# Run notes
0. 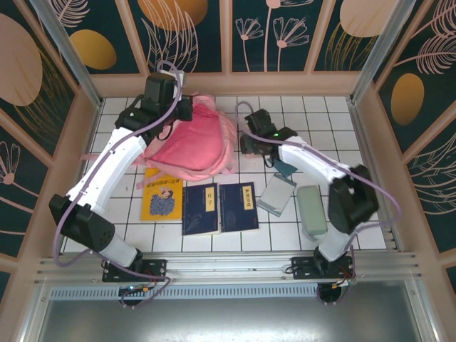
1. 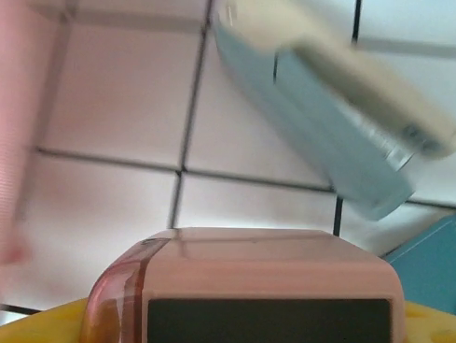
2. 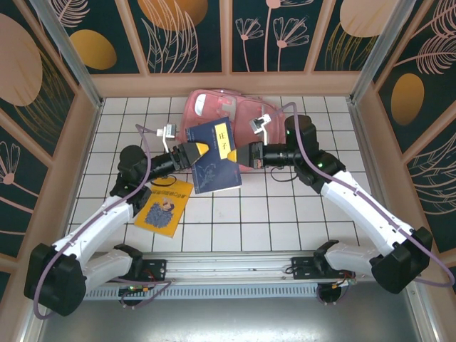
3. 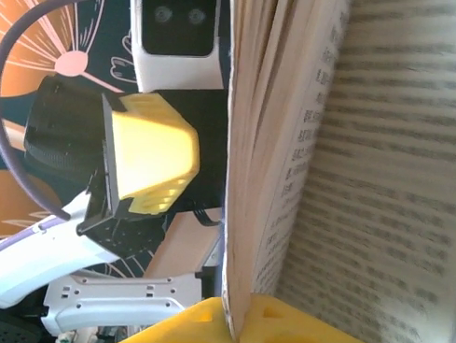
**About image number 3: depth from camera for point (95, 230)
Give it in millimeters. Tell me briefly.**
311 millimeters.

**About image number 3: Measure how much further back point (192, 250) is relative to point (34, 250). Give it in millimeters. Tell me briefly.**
About 481 millimeters further away.

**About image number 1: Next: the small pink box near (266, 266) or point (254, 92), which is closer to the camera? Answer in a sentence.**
I'd say the small pink box near (266, 266).

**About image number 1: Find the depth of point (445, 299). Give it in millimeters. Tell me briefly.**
Estimated at 198 millimeters.

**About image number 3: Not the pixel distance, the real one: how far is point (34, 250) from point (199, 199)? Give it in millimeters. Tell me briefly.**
Best guess: 233 millimeters.

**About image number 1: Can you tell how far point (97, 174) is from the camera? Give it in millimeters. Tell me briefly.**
239 millimeters.

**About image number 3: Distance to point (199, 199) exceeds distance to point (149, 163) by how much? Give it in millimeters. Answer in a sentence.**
Point (199, 199) is 78 millimeters farther back.

